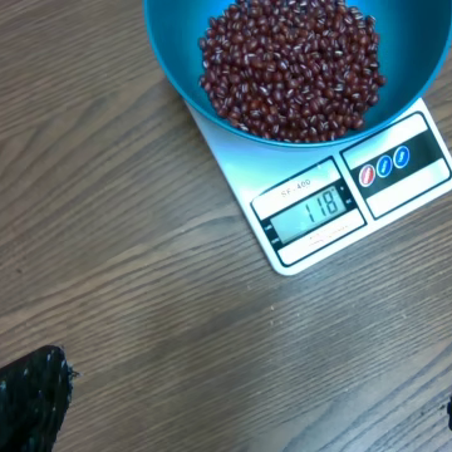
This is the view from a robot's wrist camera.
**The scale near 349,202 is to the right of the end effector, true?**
Yes

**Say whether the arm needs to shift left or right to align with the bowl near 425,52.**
Right

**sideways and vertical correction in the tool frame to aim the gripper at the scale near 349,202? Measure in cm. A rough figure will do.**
Right 6 cm, then down 4 cm

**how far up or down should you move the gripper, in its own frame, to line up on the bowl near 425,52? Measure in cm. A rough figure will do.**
Up 6 cm

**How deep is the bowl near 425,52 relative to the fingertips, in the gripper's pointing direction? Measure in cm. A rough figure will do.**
19 cm

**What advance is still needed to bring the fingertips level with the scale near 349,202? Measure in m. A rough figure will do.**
0.20 m

